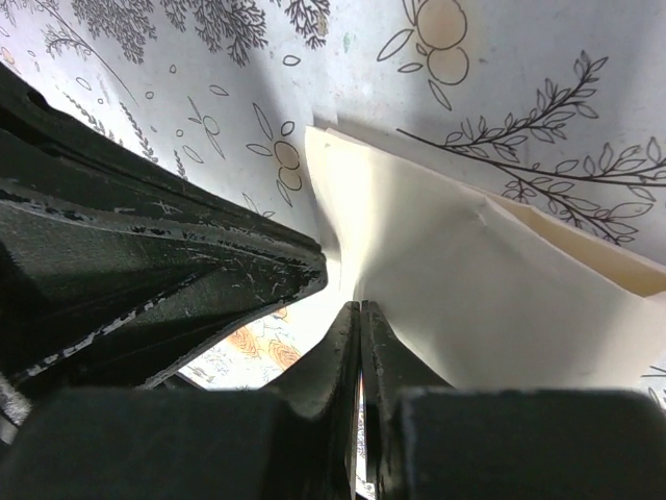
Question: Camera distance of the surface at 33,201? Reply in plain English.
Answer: Roughly 8.1 cm from the viewpoint.

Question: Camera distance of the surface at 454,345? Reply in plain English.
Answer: Roughly 11.7 cm from the viewpoint.

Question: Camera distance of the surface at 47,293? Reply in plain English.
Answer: Roughly 10.6 cm from the viewpoint.

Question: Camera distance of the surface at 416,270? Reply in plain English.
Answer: Roughly 11.8 cm from the viewpoint.

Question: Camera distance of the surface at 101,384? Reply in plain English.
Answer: Roughly 11.9 cm from the viewpoint.

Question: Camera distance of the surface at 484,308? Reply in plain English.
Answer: Roughly 10.5 cm from the viewpoint.

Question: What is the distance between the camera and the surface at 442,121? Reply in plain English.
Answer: Looks like 9.4 cm.

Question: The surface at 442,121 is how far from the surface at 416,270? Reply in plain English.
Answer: Roughly 4.0 cm in a straight line.

